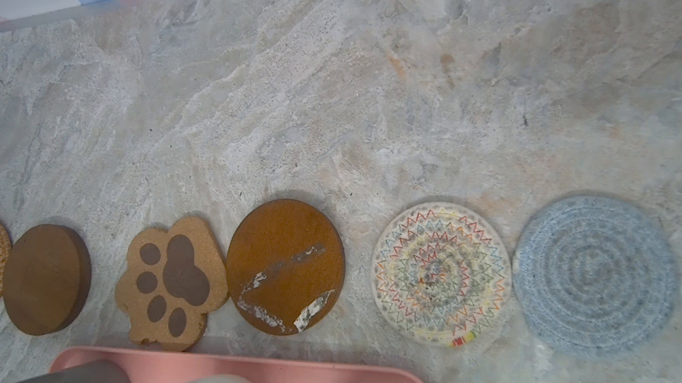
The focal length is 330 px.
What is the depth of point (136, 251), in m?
0.335
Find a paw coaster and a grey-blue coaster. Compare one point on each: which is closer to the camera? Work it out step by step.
Paw coaster: pixel (172, 282), depth ≈ 32.2 cm
Grey-blue coaster: pixel (596, 280), depth ≈ 24.2 cm
Compare the depths: 24.2 < 32.2
Closer to the camera: grey-blue coaster
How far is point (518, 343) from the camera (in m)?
0.250
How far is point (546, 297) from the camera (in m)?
0.248
